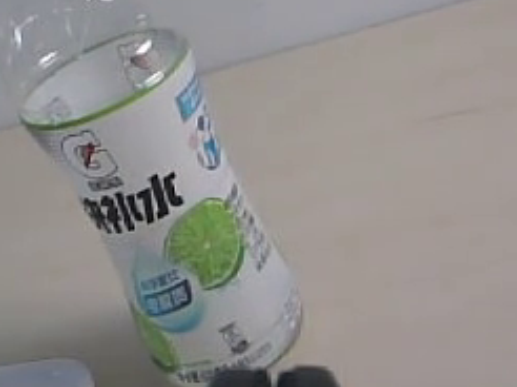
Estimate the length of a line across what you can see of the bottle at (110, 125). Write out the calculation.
Actual span ≈ 6.4 cm
Edges: (49, 156), (199, 81)
Apparent span = √((199 − 49)² + (156 − 81)²) = 168 px
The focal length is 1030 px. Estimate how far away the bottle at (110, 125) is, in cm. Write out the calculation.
Distance from the camera = focal length × actual span / apparent span = 1030 × 6.4 / 168 = 39.2 cm
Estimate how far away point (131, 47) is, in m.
0.382
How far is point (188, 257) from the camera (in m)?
0.412
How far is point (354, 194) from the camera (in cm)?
53.1
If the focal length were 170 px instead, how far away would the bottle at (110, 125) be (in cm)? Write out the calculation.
Distance from the camera = focal length × actual span / apparent span = 170 × 6.4 / 168 = 6.5 cm
